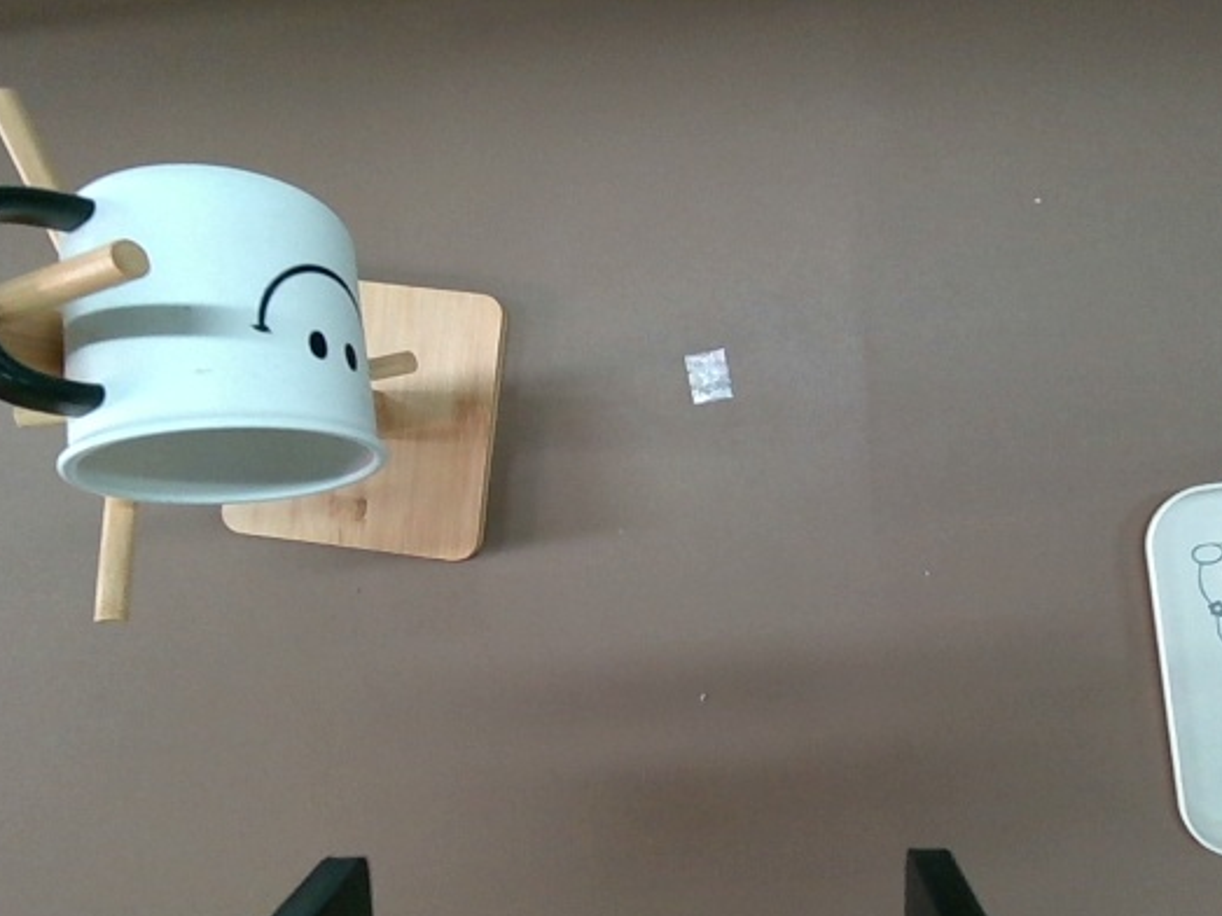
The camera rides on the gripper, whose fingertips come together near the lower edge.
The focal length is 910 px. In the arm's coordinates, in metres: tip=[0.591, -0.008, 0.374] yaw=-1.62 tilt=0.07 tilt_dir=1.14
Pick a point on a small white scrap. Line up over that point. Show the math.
Small white scrap: at (706, 368)
Spot straight below the gripper: (729, 595)
Offset right in the picture ≈ -0.012 m
Offset up in the picture ≈ 0.137 m
Picture right, in the arm's axes = (cos(yaw), sin(yaw)) = (cos(-1.62), sin(-1.62)) = (-0.049, -0.999)
Picture up, in the arm's axes = (-sin(yaw), cos(yaw)) = (0.999, -0.049)
Move = offset right · picture right + offset up · picture up = -0.012 · (-0.049, -0.999) + 0.137 · (0.999, -0.049) = (0.137, 0.005) m
Target = tip + move = (0.591, -0.008) + (0.137, 0.005) = (0.728, -0.003) m
Length of the move = √(0.137² + 0.005²) = 0.137 m
Lined up already (within 0.02 m)? 0.137 ≥ 0.02, so no
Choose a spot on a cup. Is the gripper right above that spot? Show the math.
Cup: at (213, 386)
Spot straight below the gripper: (729, 595)
Offset right in the picture ≈ -0.134 m
Offset up in the picture ≈ 0.101 m
Picture right, in the arm's axes = (cos(yaw), sin(yaw)) = (cos(-1.62), sin(-1.62)) = (-0.049, -0.999)
Picture up, in the arm's axes = (-sin(yaw), cos(yaw)) = (0.999, -0.049)
Move = offset right · picture right + offset up · picture up = -0.134 · (-0.049, -0.999) + 0.101 · (0.999, -0.049) = (0.107, 0.129) m
Target = tip + move = (0.591, -0.008) + (0.107, 0.129) = (0.698, 0.121) m
Length of the move = √(0.107² + 0.129²) = 0.168 m
Lined up (within 0.02 m)? 0.168 ≥ 0.02, so no
